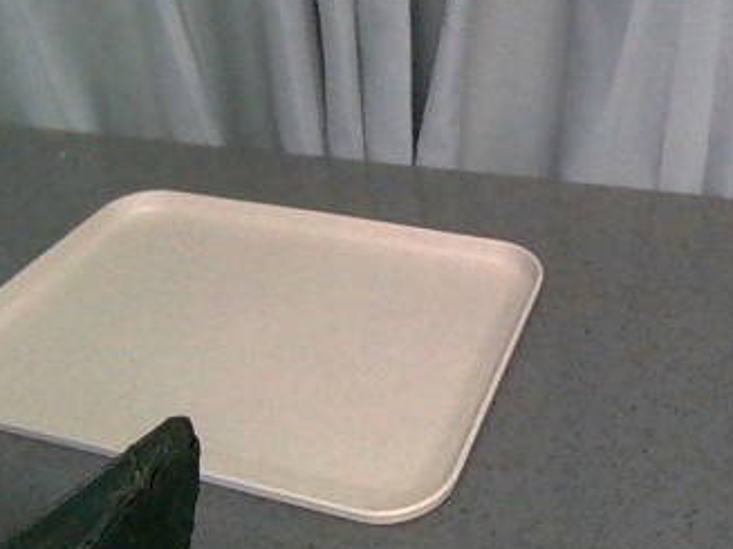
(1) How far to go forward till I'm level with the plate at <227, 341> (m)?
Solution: approximately 0.335 m
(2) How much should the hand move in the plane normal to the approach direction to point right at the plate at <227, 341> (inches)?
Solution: 6.4 in left, then 9.0 in down
